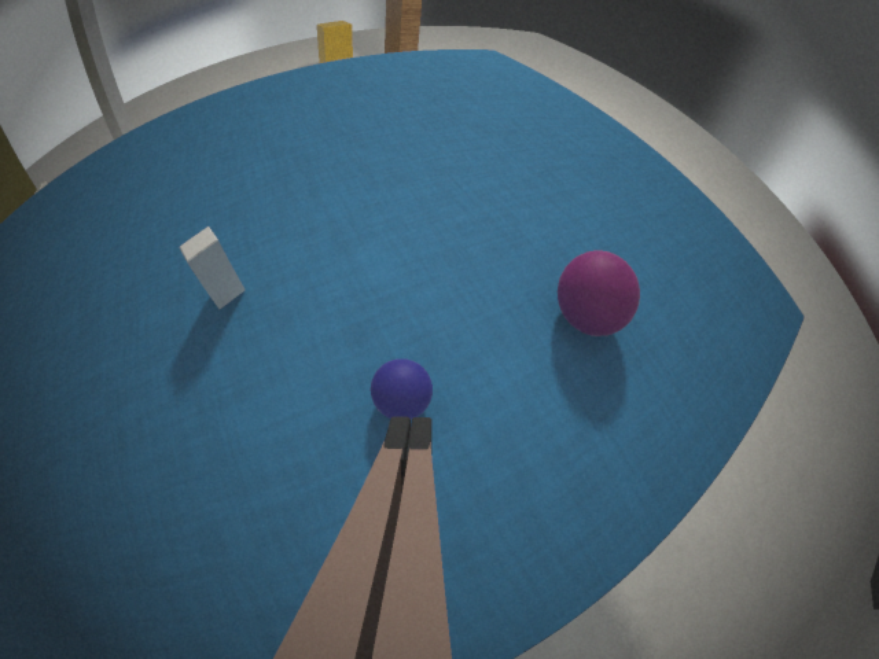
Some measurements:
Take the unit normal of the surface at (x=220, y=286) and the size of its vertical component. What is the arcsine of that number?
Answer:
about 0°
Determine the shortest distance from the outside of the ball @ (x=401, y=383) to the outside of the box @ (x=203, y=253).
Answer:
about 12.2 cm
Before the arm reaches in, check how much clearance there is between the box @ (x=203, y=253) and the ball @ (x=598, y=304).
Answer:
about 21.5 cm
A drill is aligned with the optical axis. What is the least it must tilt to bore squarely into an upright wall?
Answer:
about 59°
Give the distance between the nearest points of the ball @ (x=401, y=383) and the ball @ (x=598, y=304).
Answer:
about 9.6 cm
